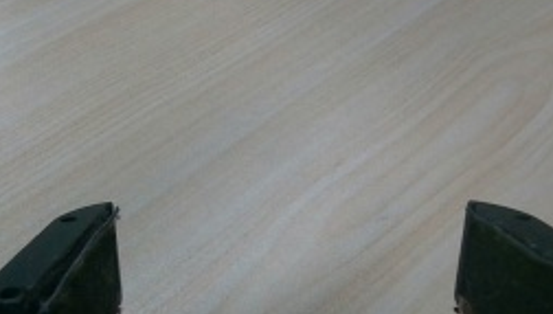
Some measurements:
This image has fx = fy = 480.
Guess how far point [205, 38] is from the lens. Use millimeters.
188mm
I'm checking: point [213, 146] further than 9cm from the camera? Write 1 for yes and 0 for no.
1
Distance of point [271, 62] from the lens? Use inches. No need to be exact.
7in
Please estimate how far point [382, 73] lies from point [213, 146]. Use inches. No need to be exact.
3in
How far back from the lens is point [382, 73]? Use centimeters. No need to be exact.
18cm
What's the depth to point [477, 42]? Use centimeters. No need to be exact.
20cm
